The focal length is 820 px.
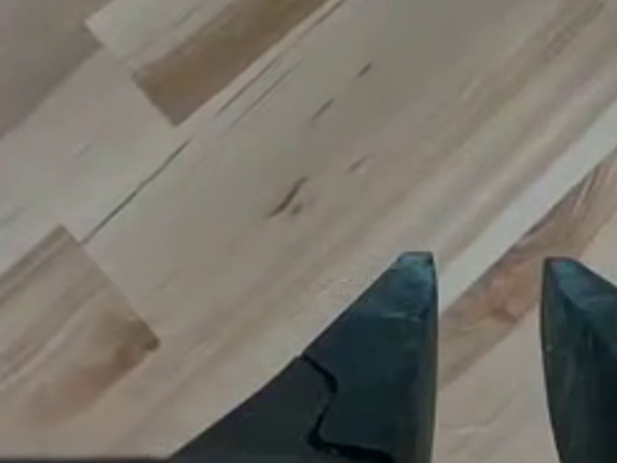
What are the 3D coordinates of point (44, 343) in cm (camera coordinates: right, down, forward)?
(-6.8, 2.9, 22.9)

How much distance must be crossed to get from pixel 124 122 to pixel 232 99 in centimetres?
3.1

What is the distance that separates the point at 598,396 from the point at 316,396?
3.1 centimetres

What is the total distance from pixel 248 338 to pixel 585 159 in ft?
0.336

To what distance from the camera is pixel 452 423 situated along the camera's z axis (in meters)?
0.209

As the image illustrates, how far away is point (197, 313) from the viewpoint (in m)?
0.224

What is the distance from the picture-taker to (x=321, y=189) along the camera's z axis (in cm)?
22.5

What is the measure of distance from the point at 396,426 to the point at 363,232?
152 millimetres

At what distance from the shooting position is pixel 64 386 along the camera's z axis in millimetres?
226

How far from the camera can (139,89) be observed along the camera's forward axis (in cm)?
23.8

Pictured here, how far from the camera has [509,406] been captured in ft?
0.681

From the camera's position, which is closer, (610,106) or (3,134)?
(610,106)

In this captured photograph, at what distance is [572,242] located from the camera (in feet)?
0.695

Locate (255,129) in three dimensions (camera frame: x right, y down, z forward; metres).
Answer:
(-0.014, -0.029, 0.231)

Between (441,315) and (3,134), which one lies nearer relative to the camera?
(441,315)

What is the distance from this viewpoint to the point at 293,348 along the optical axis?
21.8 cm

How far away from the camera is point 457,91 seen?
224 millimetres

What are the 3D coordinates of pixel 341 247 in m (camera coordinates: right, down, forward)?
(0.010, 0.004, 0.221)

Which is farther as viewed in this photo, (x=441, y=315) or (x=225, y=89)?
(x=225, y=89)

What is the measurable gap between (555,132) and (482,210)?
0.030m

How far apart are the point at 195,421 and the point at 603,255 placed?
114 millimetres
